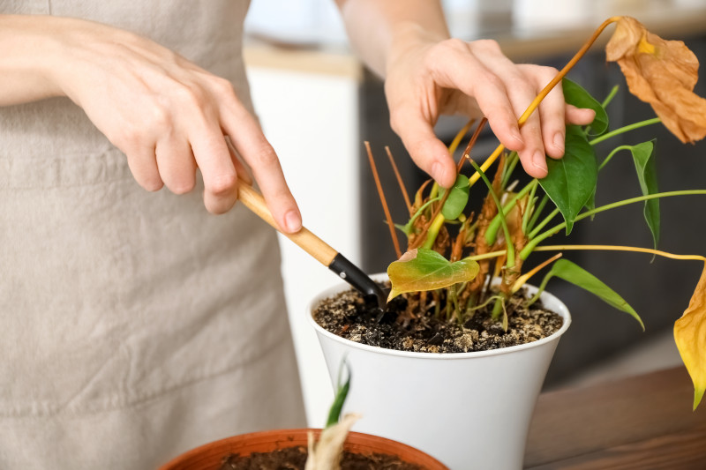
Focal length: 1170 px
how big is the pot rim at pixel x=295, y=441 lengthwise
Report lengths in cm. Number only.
15.6
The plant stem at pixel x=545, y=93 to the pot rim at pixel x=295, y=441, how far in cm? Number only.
26.0
